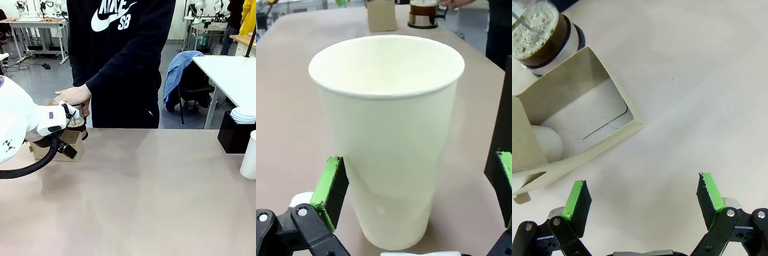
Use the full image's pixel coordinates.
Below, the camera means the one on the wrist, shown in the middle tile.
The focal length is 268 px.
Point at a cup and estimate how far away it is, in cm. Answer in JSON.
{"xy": [387, 131], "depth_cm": 12.6}
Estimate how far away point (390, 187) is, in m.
0.151
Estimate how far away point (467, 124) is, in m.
0.372
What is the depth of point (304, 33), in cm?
78.7
